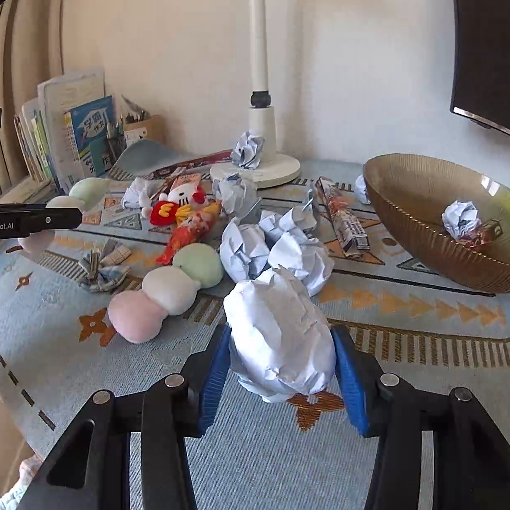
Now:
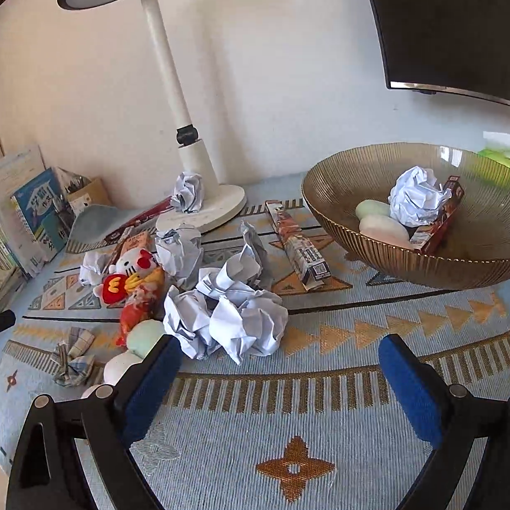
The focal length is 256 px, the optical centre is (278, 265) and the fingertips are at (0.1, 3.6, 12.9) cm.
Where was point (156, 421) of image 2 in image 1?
[184, 334]
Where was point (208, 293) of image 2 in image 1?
[268, 230]
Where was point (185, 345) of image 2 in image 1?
[237, 268]
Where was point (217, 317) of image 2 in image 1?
[278, 249]
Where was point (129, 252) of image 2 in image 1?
[184, 186]
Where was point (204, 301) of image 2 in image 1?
[264, 236]
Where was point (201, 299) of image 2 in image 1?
[262, 234]
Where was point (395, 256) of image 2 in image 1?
[431, 240]
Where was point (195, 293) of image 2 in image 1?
[257, 227]
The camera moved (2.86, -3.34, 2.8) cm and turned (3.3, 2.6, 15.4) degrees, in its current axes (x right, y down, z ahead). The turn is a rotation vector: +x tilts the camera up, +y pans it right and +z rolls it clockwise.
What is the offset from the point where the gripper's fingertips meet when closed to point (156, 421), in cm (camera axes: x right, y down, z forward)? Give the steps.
Match in image 1: (184, 334)
Lens distortion: too large to triangulate
Estimated depth ≈ 15.0 cm
Right of the camera ≈ -9.2 cm
Down from the camera ≈ 11.6 cm
Offset = (right, down, depth) − fingertips = (-9.2, 11.6, 15.0) − (0.1, 3.6, 12.9) = (-9.3, 8.0, 2.1) cm
Between the fingers? no
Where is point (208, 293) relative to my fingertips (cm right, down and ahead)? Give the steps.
Match in image 1: (268, 230)
Lens distortion: small
Corrected for the turn = (268, 230) rotated by (-3.3, -2.6, -15.4) degrees = (250, 250)
Shift in y = 250 − 293 = -43 px
Pixels from centre = 250 − 265 = -15 px
Depth = (focal length × move down − pixels from centre × move ahead) ÷ shift = (256 × (-3.34) − (-15) × 2.8) ÷ (-43) = (-855.04 − (-42)) ÷ (-43) = -813.04 ÷ (-43) = 18.9 cm
Right of the camera ≈ -5.4 cm
Down from the camera ≈ 2.1 cm
Offset = (right, down, depth) − fingertips = (-5.4, 2.1, 18.9) − (0.1, 3.6, 12.9) = (-5.5, -1.5, 6.0) cm
Between the fingers? no
